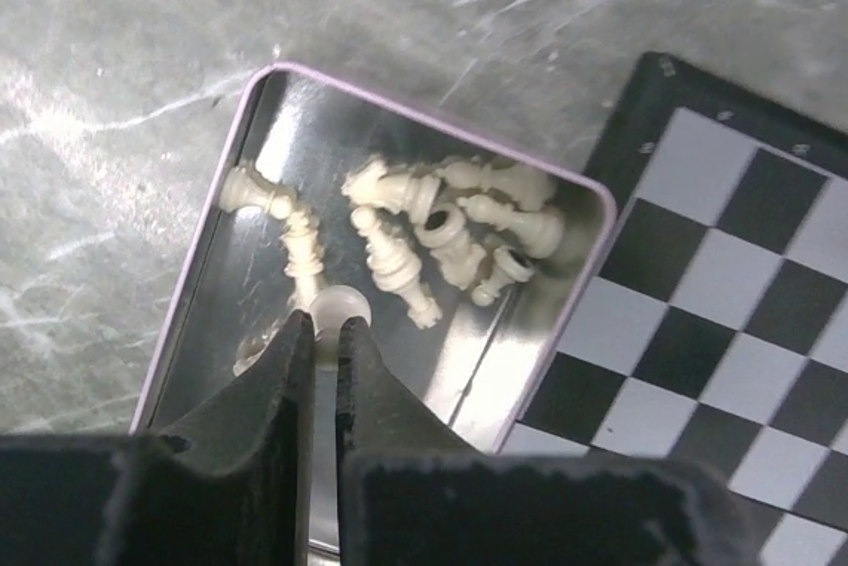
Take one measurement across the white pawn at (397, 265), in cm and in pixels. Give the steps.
Physical span: about 1.7 cm
Edge pixels: (373, 276), (417, 257)
Apparent span = sqrt((417 - 373)^2 + (276 - 257)^2) = 48 px
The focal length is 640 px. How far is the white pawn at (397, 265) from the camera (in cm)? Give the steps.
Depth = focal length * physical span / apparent span = 640 * 1.7 / 48 = 22.7 cm
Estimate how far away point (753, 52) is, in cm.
22.8
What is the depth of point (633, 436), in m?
0.252
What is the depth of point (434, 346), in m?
0.250
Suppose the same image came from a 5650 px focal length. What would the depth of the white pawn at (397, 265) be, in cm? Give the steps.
Depth = focal length * physical span / apparent span = 5650 * 1.7 / 48 = 200.1 cm
